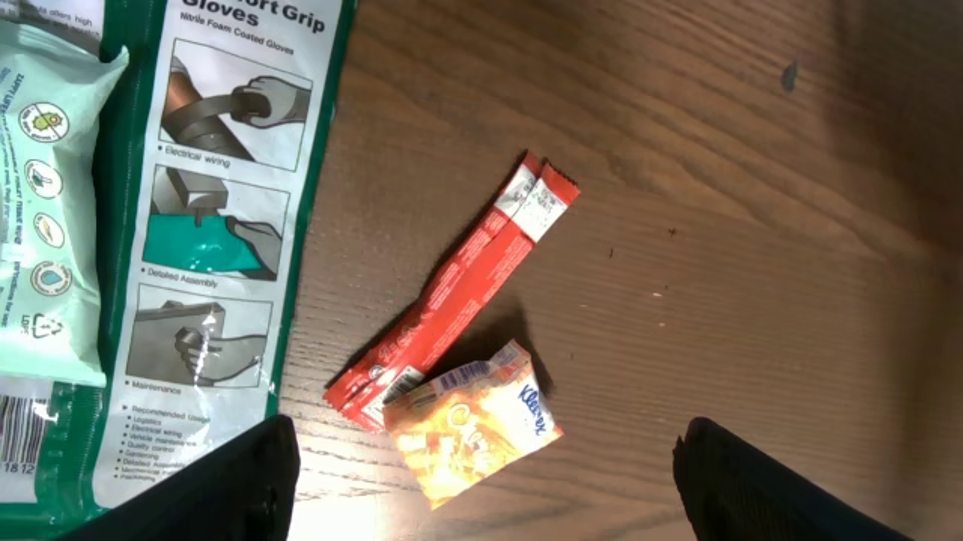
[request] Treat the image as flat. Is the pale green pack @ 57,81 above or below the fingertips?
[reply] Above
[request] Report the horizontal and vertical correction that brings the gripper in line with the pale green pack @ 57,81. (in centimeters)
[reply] left: 13.7, up: 5.8
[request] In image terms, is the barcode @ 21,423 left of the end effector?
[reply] Yes
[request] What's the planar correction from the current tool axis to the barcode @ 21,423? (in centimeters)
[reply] left: 18.1, down: 6.5
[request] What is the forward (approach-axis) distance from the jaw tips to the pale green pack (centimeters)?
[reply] 9.6
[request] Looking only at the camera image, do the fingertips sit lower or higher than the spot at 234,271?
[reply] Lower
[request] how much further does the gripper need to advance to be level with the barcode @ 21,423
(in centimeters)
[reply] 7.3
